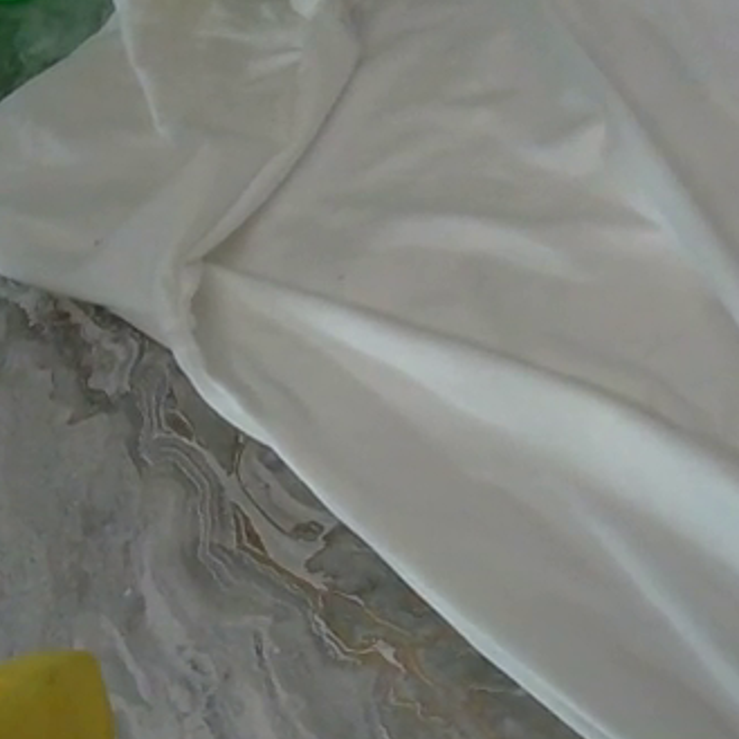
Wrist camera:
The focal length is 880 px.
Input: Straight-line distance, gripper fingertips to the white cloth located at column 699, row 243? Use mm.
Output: 223
